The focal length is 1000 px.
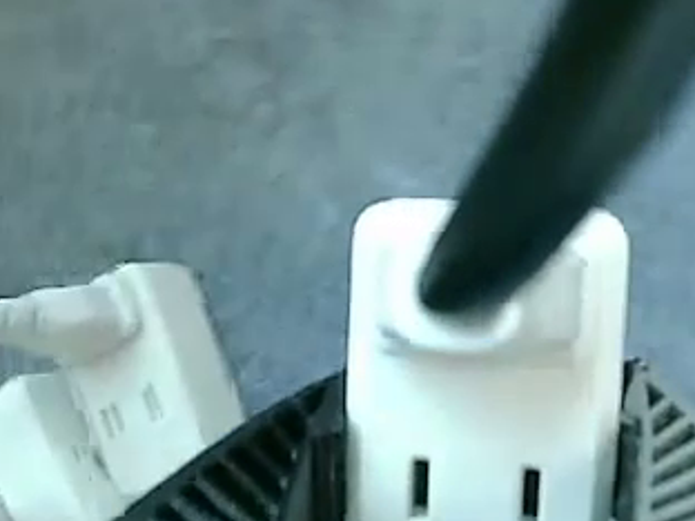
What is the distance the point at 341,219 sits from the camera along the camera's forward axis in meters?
0.23

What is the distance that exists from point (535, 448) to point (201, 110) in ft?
0.51

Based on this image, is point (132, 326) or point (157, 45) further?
point (157, 45)

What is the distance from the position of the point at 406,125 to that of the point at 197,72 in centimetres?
6.0

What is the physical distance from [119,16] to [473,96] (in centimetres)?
10.2

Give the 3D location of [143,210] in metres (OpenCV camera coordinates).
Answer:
(-0.051, -0.012, 0.254)

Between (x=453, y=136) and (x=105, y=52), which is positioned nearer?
(x=453, y=136)

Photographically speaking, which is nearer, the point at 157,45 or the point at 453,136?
the point at 453,136

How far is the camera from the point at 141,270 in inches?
9.11

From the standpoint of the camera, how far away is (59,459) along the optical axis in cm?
22.6

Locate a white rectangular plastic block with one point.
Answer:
(477, 513)

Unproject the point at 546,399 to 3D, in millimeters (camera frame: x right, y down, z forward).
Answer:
(23, 16, 114)

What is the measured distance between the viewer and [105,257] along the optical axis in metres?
0.26

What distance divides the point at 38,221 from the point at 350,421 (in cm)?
17.2

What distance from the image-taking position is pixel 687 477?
0.342ft

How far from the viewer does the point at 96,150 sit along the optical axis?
0.26 metres

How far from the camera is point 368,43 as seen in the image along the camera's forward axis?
22.5cm

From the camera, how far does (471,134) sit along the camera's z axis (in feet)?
0.69

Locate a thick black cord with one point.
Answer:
(653, 1)

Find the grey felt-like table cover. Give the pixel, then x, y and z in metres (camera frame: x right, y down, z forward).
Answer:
(32, 1), at (-0.084, -0.070, 0.277)
